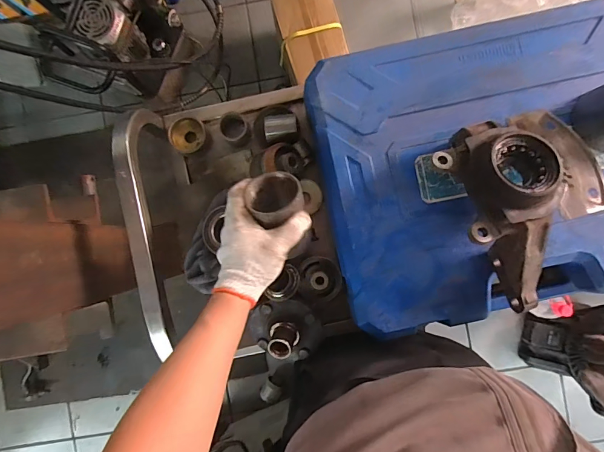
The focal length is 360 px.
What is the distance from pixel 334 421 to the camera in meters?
0.35

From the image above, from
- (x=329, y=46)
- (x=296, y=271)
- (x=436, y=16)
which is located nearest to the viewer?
(x=296, y=271)

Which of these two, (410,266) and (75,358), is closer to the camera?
(410,266)

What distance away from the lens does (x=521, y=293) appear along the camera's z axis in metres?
0.45

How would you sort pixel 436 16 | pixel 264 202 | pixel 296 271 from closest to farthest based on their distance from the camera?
1. pixel 264 202
2. pixel 296 271
3. pixel 436 16

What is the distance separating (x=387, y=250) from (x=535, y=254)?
6.85 inches

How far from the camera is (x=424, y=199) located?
1.661 feet

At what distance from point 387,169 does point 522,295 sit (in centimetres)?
23.2

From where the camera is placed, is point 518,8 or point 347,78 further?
point 518,8

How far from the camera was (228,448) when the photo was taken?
97.2cm

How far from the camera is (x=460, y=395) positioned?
315 millimetres

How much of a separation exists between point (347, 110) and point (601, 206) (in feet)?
1.08

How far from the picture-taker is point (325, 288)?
22.11 inches

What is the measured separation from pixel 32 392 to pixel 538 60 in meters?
1.73

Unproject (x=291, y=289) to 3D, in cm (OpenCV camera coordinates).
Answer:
(-1.7, 10.0, 57.2)

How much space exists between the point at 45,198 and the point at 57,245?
0.216ft

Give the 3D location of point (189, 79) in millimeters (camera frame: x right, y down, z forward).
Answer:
(-430, -562, 1389)

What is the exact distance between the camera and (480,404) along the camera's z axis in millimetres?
301

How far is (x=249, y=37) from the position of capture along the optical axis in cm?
141.9

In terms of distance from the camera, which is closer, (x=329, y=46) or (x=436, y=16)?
(x=329, y=46)

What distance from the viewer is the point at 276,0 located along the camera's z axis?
3.590ft

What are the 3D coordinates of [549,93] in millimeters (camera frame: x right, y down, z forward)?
(361, -193, 528)

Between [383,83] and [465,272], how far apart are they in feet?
0.94
